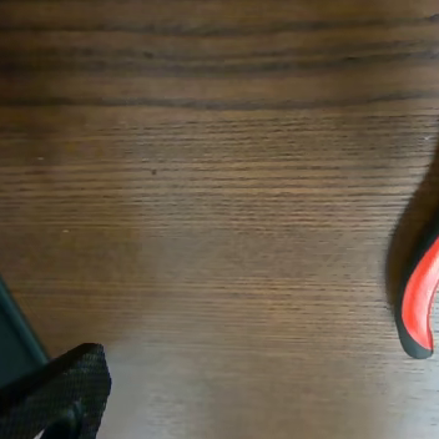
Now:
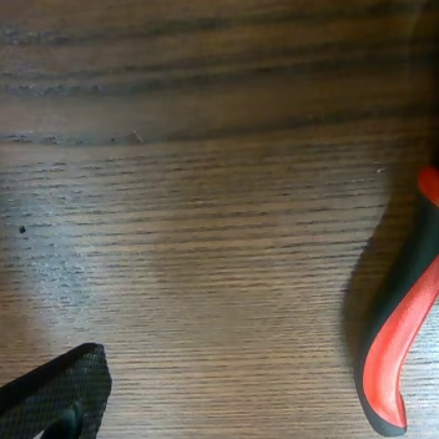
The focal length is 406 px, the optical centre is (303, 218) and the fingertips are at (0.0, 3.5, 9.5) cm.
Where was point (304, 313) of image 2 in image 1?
[358, 252]
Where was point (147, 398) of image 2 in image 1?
[224, 320]
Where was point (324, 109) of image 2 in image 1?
[389, 89]
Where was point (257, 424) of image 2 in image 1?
[308, 350]
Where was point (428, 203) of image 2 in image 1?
out of view
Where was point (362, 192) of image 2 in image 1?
[412, 154]
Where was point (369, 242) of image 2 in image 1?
[415, 195]
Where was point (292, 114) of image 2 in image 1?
[366, 92]
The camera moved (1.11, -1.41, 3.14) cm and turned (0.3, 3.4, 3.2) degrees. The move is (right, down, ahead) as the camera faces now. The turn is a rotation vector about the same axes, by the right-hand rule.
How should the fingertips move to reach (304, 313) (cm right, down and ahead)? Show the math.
Same point in image 1: (358, 252)
Lens distortion: small
Without the rotation = (358, 252) rotated by (-0.3, -3.4, -3.2) degrees = (336, 251)
Parallax in y = 251 - 313 = -62 px
Pixels from centre = 251 - 218 = 33 px
Depth = (focal length * move down - pixels from centre * move ahead) / parallax = (406 * (-1.41) - 33 * 3.14) / (-62) = (-572.46 - 103.62) / (-62) = -676.08 / (-62) = 10.9 cm
Right of the camera = (x - centre x) * depth / focal length = (304 - 303) * 10.9 / 406 = 0.0 cm
Down from the camera = (y - centre y) * depth / focal length = (313 - 218) * 10.9 / 406 = 2.6 cm
From the fingertips = (right, down, depth) - fingertips = (0.0, 2.6, 10.9) - (0.0, 3.5, 9.5) = (0.0, -0.9, 1.4) cm
Would the fingertips close on that exact spot? no
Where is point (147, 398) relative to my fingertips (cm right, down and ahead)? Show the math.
Same point in image 1: (224, 320)
Lens distortion: small
Without the rotation = (224, 320) rotated by (-0.3, -3.4, -3.2) degrees = (205, 329)
Parallax in y = 329 - 398 = -69 px
Pixels from centre = 329 - 218 = 111 px
Depth = (focal length * move down - pixels from centre * move ahead) / parallax = (406 * (-1.41) - 111 * 3.14) / (-69) = (-572.46 - 348.54) / (-69) = -921 / (-69) = 13.3 cm
Right of the camera = (x - centre x) * depth / focal length = (147 - 303) * 13.3 / 406 = -5.1 cm
Down from the camera = (y - centre y) * depth / focal length = (398 - 218) * 13.3 / 406 = 5.9 cm
From the fingertips = (right, down, depth) - fingertips = (-5.1, 5.9, 13.3) - (0.0, 3.5, 9.5) = (-5.1, 2.4, 3.8) cm
Would the fingertips close on that exact spot? no
